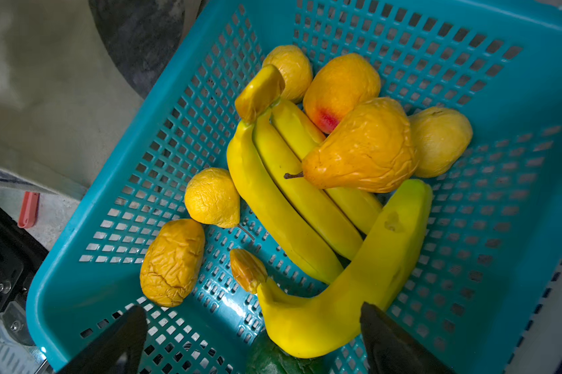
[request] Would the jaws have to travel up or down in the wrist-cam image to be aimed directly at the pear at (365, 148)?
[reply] Up
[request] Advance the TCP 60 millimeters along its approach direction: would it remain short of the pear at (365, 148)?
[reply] Yes
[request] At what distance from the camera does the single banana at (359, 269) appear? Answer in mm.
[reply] 149 millimeters
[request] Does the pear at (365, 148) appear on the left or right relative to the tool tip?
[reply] Right
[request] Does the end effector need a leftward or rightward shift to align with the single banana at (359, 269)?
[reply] Right
